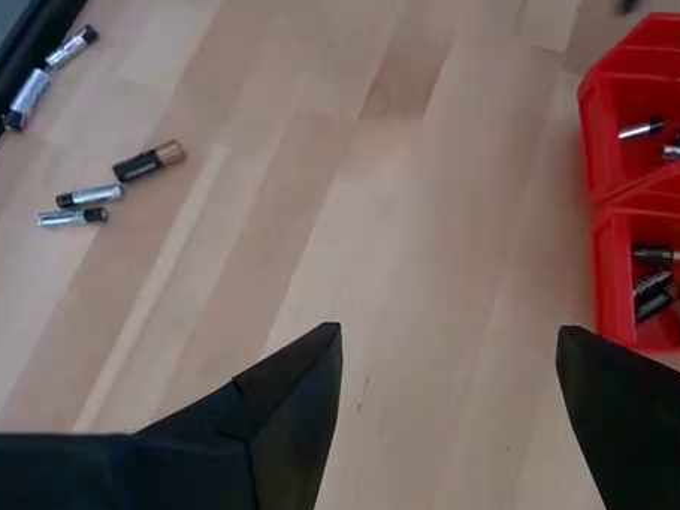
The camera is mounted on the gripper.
Seen from the camera, the surface at 106,225 lies at a depth of 0.362 meters.
Seen from the camera, the surface at 115,398 lies at a depth of 0.329 meters.
Seen from the camera, the surface at 541,476 lies at a depth of 0.301 meters.
